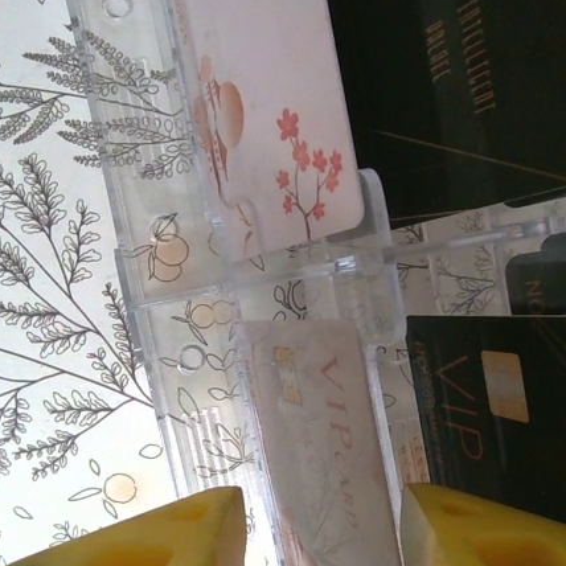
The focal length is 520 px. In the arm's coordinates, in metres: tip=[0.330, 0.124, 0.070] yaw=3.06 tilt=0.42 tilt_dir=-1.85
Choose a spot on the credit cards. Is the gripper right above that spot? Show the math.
Credit cards: pixel (472, 114)
Spot straight below the gripper: (304, 429)
Error right in the image ≈ 0.018 m
Error up in the image ≈ 0.063 m
Image right, in the arm's axes = (cos(yaw), sin(yaw)) = (cos(3.06), sin(3.06)) = (-0.997, 0.082)
Image up, in the arm's axes = (-sin(yaw), cos(yaw)) = (-0.082, -0.997)
Move = error right × image right + error up × image up = 0.018 × (-0.997, 0.082) + 0.063 × (-0.082, -0.997) = (-0.023, -0.061) m
New position = tip + move = (0.330, 0.124) + (-0.023, -0.061) = (0.307, 0.063) m
Distance to move = √((-0.023)² + (-0.061)²) = 0.065 m
Lined up (within 0.02 m)? 0.065 ≥ 0.02, so no
